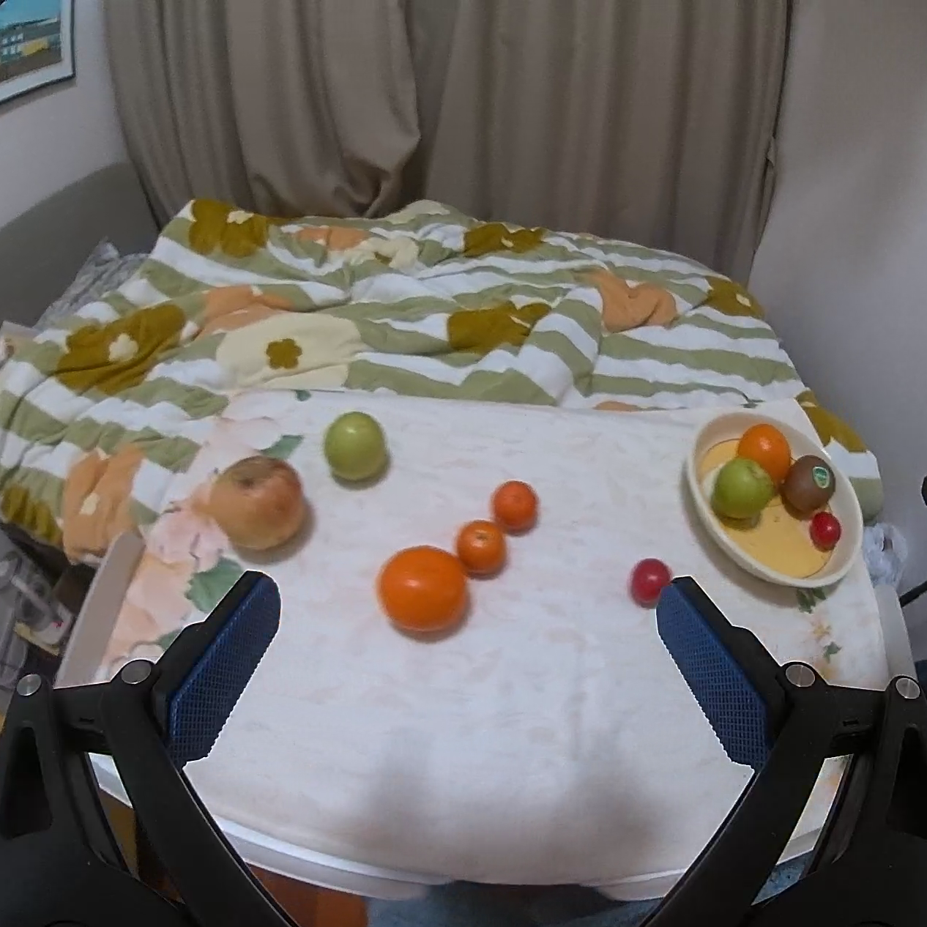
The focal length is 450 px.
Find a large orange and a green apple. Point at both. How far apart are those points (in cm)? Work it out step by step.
Large orange: at (422, 593), depth ~ 26.2 cm
Green apple: at (354, 441), depth ~ 34.2 cm
Offset across the image ~ 11.2 cm
Depth offset = 34.2 - 26.2 = 8.0 cm
Total distance = sqrt(offset across the image**2 + depth offset**2) = sqrt(11.2**2 + 8.0**2) = 13.8 cm
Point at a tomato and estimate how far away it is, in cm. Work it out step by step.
Location: (479, 543)
Edges: (481, 520), (481, 575)
Span in the image = 575 - 520 = 55 px
Physical span ~ 3.8 cm
Depth = focal length * physical span / span in the image = 450 * 3.8 / 55 = 31.1 cm
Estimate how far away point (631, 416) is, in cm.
45.0
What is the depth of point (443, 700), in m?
0.252
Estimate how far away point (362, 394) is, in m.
0.448
